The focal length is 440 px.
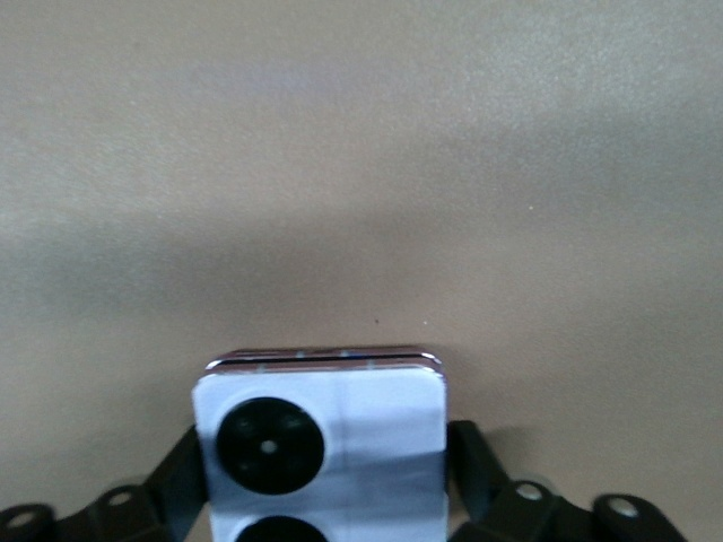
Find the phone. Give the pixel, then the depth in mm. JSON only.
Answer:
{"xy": [323, 440], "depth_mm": 124}

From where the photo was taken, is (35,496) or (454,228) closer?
(454,228)

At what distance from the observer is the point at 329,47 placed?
115 millimetres

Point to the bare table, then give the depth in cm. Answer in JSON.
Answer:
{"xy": [362, 171], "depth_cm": 12.2}

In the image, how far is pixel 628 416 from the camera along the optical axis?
0.136 meters

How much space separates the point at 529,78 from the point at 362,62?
0.147ft

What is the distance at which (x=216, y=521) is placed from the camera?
13.1cm

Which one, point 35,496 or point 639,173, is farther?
point 35,496

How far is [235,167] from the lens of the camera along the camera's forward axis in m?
0.123

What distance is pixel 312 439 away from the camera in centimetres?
12.3

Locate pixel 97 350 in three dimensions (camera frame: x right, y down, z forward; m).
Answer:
(-0.083, 0.024, 0.135)

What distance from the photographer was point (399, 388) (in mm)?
121

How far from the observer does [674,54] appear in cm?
11.4

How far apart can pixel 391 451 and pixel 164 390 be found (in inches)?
2.89

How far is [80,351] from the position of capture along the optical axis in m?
0.135

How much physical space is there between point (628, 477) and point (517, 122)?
11.8cm

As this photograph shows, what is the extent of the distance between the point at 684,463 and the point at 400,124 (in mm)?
139

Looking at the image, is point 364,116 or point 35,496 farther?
point 35,496

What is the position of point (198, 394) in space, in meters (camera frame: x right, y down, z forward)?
(-0.047, 0.035, 0.124)
